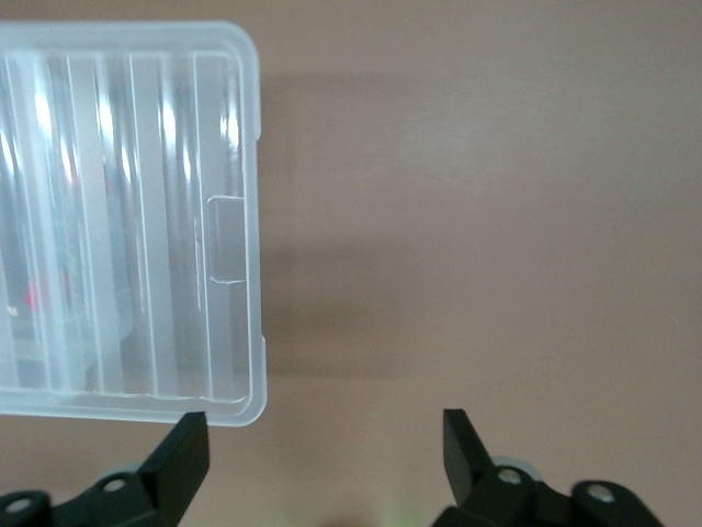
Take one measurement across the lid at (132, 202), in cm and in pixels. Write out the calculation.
Actual size ≈ 39.6 cm
Edge pixels: (132, 23), (132, 418)
Apparent size = 418 − 23 = 395 px
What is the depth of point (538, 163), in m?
0.540
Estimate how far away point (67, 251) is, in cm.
48.7
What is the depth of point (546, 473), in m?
0.623
